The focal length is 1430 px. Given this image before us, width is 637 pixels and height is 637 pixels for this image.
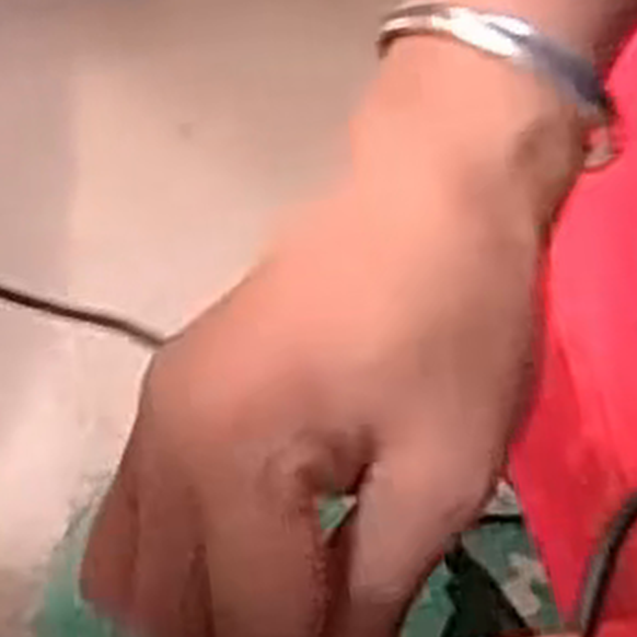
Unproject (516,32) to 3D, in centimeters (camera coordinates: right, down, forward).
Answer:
(4.1, -6.0, 29.8)

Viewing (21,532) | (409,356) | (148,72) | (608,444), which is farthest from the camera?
(148,72)

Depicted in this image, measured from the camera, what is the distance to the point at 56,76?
137.1 cm

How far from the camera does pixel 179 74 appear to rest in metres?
1.417

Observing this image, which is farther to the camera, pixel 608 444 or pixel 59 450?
pixel 59 450

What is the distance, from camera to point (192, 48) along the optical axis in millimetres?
1433

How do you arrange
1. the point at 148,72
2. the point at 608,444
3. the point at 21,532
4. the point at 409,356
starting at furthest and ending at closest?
the point at 148,72 → the point at 21,532 → the point at 608,444 → the point at 409,356

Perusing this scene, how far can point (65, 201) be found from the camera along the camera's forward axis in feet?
4.342

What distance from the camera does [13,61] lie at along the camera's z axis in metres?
1.362

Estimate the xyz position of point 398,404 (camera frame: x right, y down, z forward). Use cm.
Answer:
(1.4, 1.5, 26.5)

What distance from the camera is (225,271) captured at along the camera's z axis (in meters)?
1.318

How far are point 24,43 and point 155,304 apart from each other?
1.007 ft

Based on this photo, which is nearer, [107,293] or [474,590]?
[474,590]

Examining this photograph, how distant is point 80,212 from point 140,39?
0.695 feet

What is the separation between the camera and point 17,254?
128.0 cm

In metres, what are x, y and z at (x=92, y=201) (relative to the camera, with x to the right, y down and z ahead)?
(-0.211, -0.108, 1.329)

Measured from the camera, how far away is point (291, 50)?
146.0cm

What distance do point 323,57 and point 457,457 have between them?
1.232m

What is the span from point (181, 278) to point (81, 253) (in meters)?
0.094

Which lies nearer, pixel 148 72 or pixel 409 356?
pixel 409 356

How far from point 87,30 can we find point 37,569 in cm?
52.7

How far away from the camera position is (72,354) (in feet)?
4.154

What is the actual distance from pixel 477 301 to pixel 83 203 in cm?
108.7
